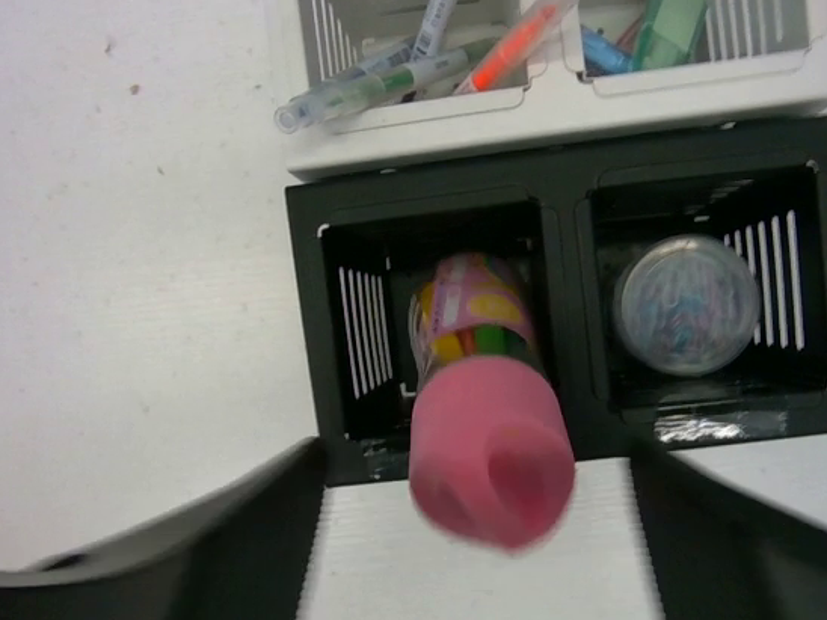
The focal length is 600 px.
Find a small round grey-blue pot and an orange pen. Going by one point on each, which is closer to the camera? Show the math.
Small round grey-blue pot: pixel (687, 303), depth ~ 25.0 cm
Orange pen: pixel (515, 44), depth ~ 19.0 cm
Depths: 19.0 < 25.0
Closer: orange pen
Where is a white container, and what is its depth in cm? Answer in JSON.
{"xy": [562, 112], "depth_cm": 19.6}
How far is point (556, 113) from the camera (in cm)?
19.7
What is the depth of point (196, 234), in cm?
33.7
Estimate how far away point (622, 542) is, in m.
0.34
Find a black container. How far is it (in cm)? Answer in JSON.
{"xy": [562, 163], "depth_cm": 19.8}
